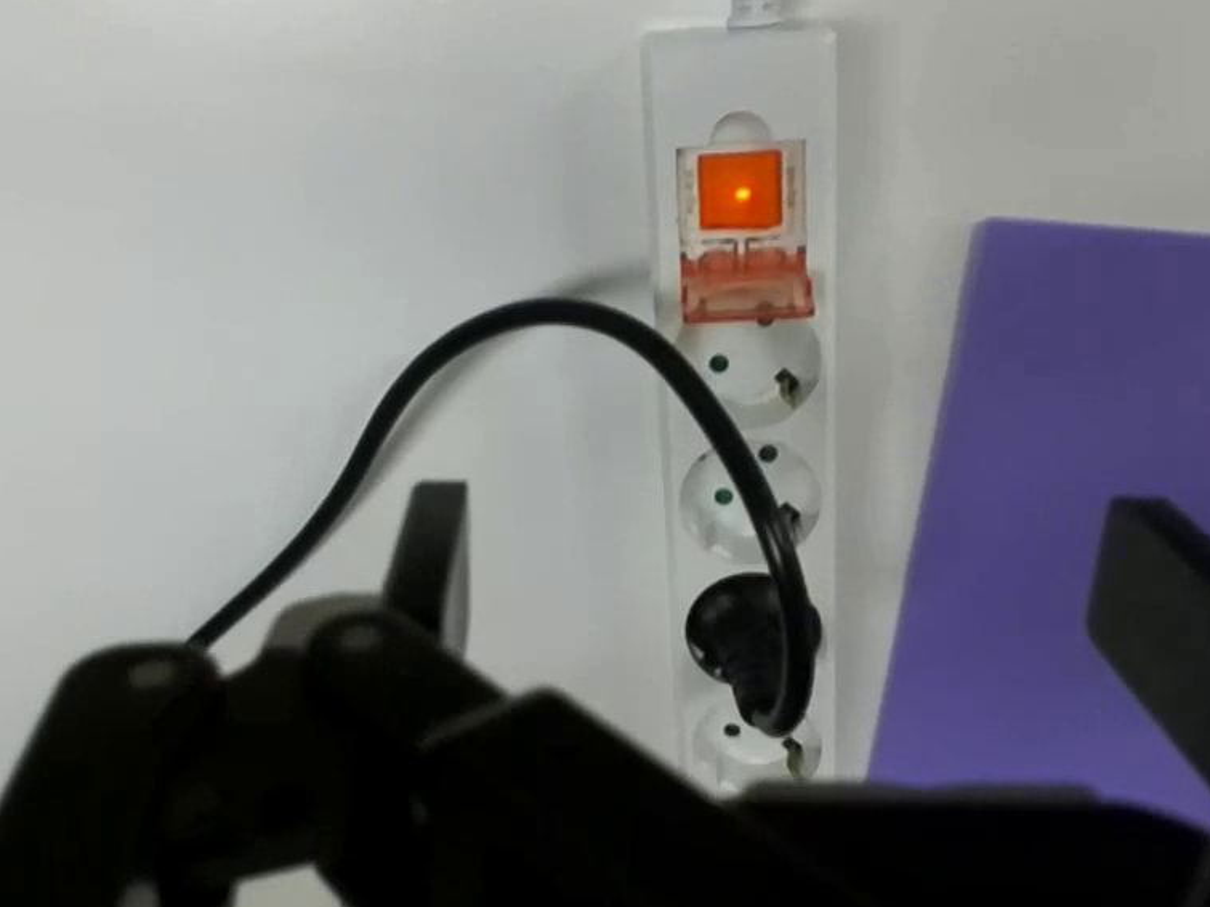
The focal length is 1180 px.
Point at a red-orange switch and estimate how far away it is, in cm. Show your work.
Pixel: (736, 173)
Opposite edges: (697, 189), (781, 189)
Size in pixels = 781 − 697 = 84 px
True size ≈ 2.1 cm
Depth = focal length × true size ÷ size in pixels = 1180 × 2.1 ÷ 84 = 29.5 cm
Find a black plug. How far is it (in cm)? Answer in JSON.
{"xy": [736, 614], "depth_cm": 33.2}
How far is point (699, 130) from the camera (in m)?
0.298
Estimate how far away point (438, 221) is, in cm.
35.2
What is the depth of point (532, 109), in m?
0.337
